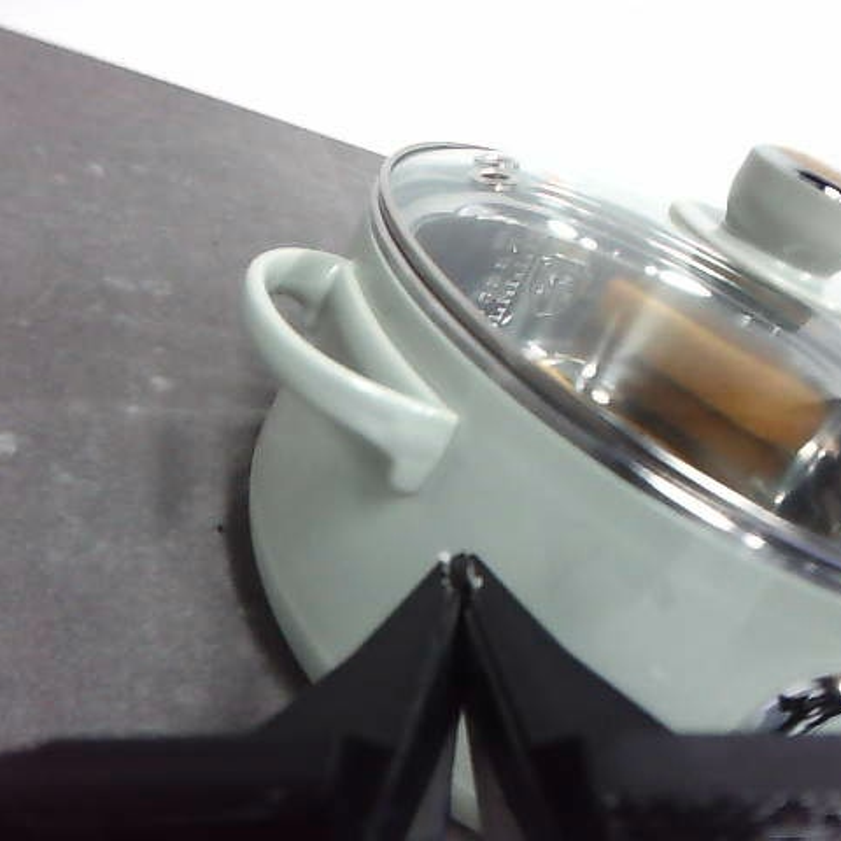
Input: Measure the sideways offset of the knob at pixel (798, 202) from the jaws. Answer in mm. Number only. Use signs: + is right.
Output: 97
Input: How much farther forward along the gripper's pointing direction is the knob at pixel (798, 202) than the fingertips, in mm? Number only.
Output: 121
Input: What is the vertical displacement of the knob at pixel (798, 202) from the gripper axis in the gripper's frame, in mm? Number only. Use signs: + is up.
Output: 51
